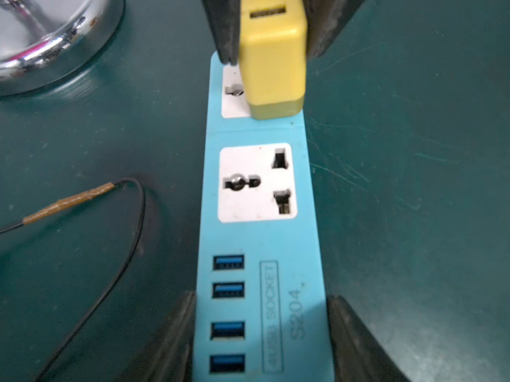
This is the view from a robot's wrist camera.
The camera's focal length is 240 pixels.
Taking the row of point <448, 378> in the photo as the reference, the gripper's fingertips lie above it.
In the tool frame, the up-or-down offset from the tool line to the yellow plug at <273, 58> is 8 cm up.
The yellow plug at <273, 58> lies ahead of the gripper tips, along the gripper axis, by 3 cm.
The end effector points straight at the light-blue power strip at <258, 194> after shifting 0 cm to the left and 4 cm up.
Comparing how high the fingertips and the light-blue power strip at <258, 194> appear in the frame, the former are lower.
